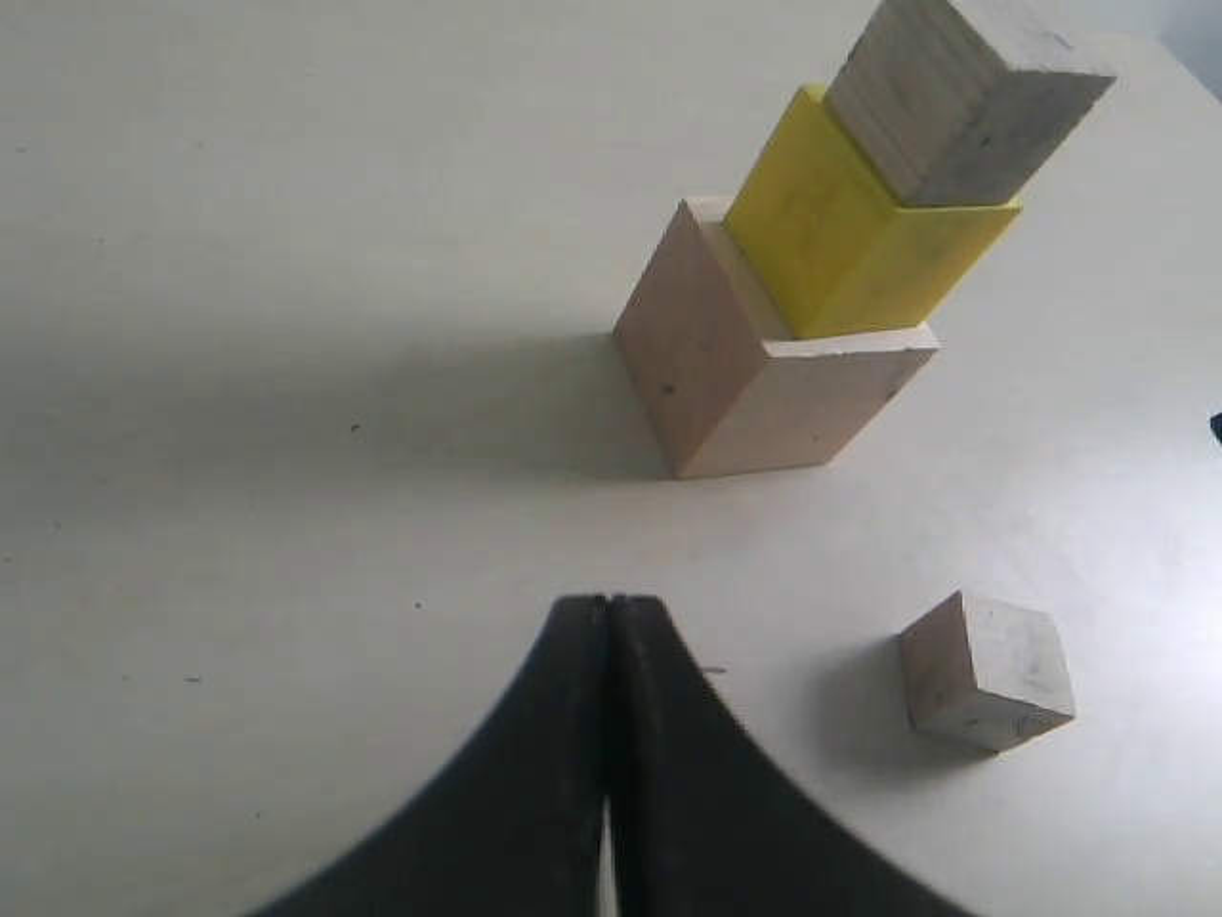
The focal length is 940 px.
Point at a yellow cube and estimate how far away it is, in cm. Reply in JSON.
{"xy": [850, 230], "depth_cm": 29.7}
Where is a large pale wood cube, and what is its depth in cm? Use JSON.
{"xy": [764, 383], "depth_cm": 32.8}
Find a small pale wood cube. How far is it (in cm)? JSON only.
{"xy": [988, 669], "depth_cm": 32.0}
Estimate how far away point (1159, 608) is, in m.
0.429
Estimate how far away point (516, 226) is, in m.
0.428
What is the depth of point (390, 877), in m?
0.061
